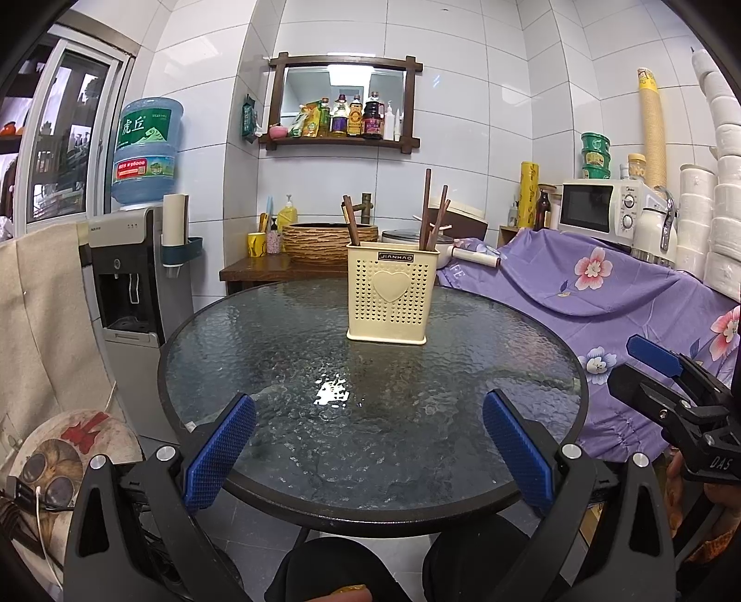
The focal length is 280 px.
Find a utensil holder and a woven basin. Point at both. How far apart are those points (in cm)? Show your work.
Utensil holder: pixel (389, 277), depth: about 42.7 cm
Woven basin: pixel (310, 243), depth: about 95.6 cm
Difference in the image plane: about 30.2 cm
Depth difference = 95.6 - 42.7 = 52.9 cm
Distance = sqrt(difference in the image plane^2 + depth difference^2) = sqrt(30.2^2 + 52.9^2) = 60.9 cm
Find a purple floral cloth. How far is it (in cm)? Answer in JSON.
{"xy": [595, 295], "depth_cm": 68.0}
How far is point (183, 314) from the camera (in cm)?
93.0
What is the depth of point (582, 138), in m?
0.82
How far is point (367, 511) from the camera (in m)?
0.18
